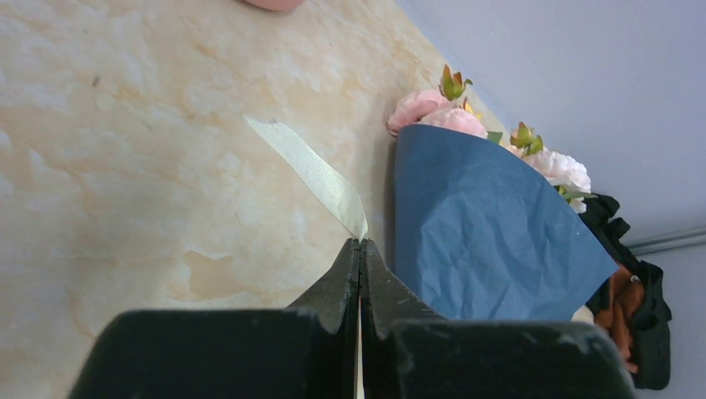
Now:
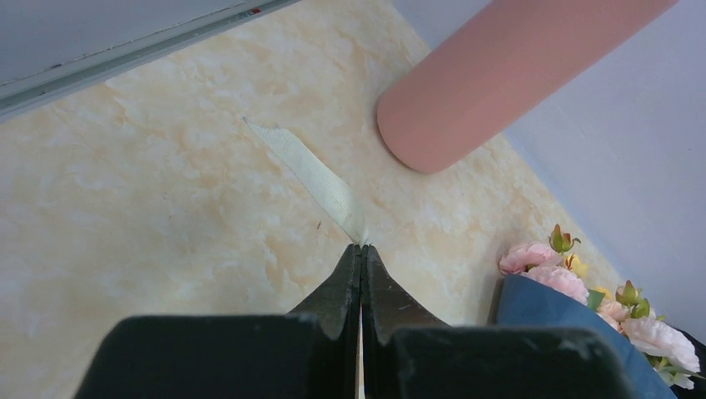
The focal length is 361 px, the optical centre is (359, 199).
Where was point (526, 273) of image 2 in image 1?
[419, 122]
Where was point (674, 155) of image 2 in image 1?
out of view
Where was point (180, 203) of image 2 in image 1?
out of view
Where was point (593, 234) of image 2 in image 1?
[478, 88]
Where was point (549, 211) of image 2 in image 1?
[435, 67]
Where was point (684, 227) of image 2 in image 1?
[563, 64]
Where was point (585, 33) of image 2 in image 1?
out of view
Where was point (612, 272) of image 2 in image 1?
[502, 128]
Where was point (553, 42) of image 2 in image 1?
out of view
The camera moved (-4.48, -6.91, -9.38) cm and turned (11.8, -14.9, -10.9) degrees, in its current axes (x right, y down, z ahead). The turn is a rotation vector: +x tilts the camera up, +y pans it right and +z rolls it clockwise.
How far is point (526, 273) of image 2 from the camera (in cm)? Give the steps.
In image 1: (419, 122)
Lens distortion: small
Without the rotation = (419, 122) rotated by (-11.8, 14.9, 10.9) degrees = (527, 217)
Disparity in y = 217 - 273 = -56 px
Pixels from centre = 217 - 199 = 18 px
Depth = (focal length * move down - pixels from centre * move ahead) / disparity = (361 * (-6.91) - 18 * (-9.38)) / (-56) = (-2494.51 - (-168.84)) / (-56) = -2325.67 / (-56) = 41.5 cm
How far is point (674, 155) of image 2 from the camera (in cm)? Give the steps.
In image 1: out of view, so can't triangulate
Estimated depth ~ 50.9 cm
